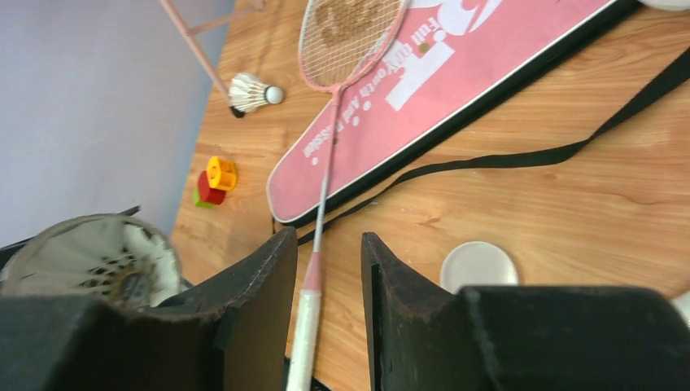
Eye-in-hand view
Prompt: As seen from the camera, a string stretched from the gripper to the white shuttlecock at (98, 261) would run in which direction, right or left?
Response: left

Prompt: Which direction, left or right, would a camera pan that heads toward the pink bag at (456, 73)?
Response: right

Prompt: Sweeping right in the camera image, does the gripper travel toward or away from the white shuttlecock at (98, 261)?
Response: away from

